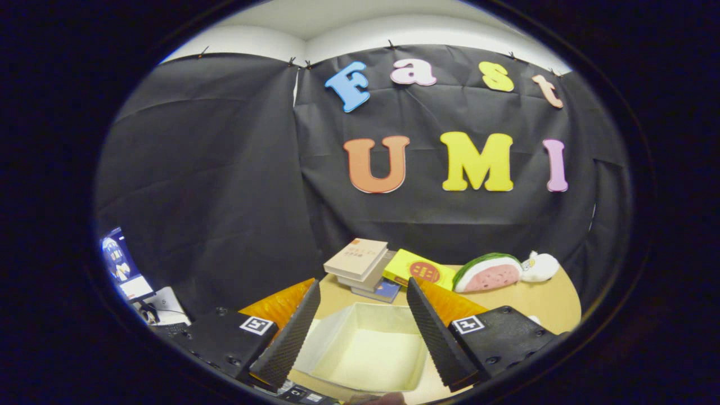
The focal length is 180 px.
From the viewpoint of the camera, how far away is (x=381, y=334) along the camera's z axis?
14.89 inches

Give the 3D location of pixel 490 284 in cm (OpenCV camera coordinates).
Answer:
(45.4, 32.7, 47.8)

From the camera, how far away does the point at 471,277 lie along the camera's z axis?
0.51m

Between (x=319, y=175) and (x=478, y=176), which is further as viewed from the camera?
(x=319, y=175)

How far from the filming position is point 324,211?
3.325ft

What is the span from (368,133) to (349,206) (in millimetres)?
460

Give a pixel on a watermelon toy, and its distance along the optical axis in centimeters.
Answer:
[488,273], 48.3 centimeters

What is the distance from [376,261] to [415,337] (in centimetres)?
36.8

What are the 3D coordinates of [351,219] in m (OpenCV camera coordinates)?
(-0.072, 0.078, 0.965)

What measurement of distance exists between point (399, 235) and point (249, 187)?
2.618 feet

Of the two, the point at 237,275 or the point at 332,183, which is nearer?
the point at 237,275

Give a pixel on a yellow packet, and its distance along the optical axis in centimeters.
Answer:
[419, 270], 59.7 centimeters

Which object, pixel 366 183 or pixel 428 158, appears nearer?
pixel 428 158

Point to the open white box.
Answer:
(365, 349)

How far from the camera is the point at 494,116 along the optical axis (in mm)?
599

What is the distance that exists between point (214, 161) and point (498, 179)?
132.2cm

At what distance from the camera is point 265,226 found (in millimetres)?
801

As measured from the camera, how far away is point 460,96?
2.106 ft

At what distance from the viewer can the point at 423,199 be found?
830mm

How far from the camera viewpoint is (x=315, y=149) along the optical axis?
94.5cm
